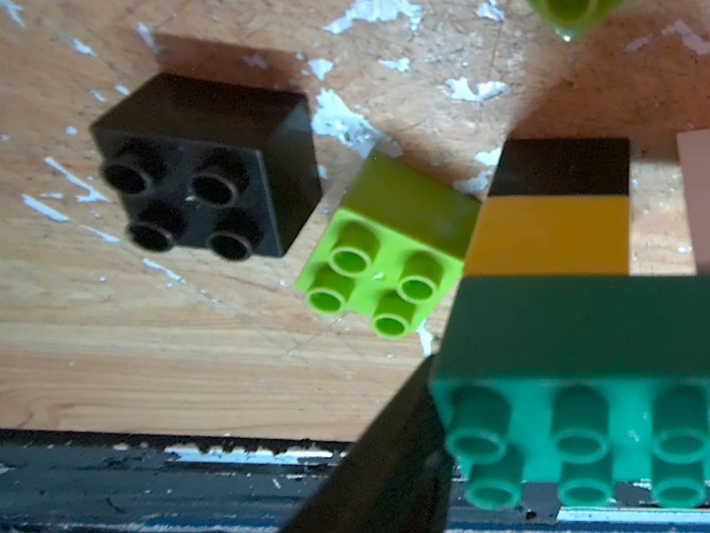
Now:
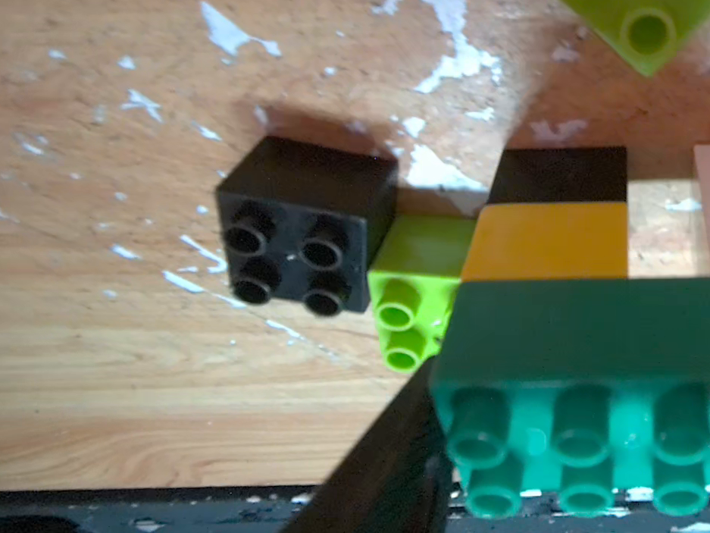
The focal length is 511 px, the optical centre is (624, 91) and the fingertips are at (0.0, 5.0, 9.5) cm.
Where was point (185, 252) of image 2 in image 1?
[48, 176]
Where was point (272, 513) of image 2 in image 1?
[141, 462]
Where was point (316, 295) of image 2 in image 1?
[220, 237]
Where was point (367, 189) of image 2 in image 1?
[268, 128]
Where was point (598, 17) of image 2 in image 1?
out of view
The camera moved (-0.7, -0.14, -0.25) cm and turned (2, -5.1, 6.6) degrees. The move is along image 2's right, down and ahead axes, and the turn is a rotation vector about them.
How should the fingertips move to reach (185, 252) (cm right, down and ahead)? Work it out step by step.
Match in image 1: (48, 176)
Lens distortion: small
Without the rotation = (48, 176) rotated by (-2, 5.1, -6.6) degrees = (151, 244)
Parallax in x = 151 − 185 = -34 px
Pixels from centre = 151 − 624 = -473 px
Depth = (focal length × move right − pixels from centre × move ahead) / parallax = (511 × (-0.7) − (-473) × (-0.25)) / (-34) = (-357.7 − 118.25) / (-34) = -475.95 / (-34) = 14.0 cm
Right of the camera ≈ -12.1 cm
Down from the camera ≈ 4.1 cm
From the fingertips = (right, down, depth) − fingertips = (-12.1, 4.1, 14.0) − (0.0, 5.0, 9.5) = (-12.1, -0.9, 4.5) cm
Is that point where the fingertips would close? no
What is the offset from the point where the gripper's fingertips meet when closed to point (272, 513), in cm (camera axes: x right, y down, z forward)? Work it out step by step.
Match in image 1: (141, 462)
Lens distortion: small
Without the rotation = (141, 462) rotated by (-2, 5.1, -6.6) degrees = (252, 510)
Parallax in x = 252 − 272 = -20 px
Pixels from centre = 252 − 624 = -372 px
Depth = (focal length × move right − pixels from centre × move ahead) / parallax = (511 × (-0.7) − (-372) × (-0.25)) / (-20) = (-357.7 − 93) / (-20) = -450.7 / (-20) = 22.5 cm
Right of the camera ≈ -15.6 cm
Down from the camera ≈ 17.5 cm
From the fingertips = (right, down, depth) − fingertips = (-15.6, 17.5, 22.5) − (0.0, 5.0, 9.5) = (-15.6, 12.5, 13.0) cm
Is that point where the fingertips would close? no
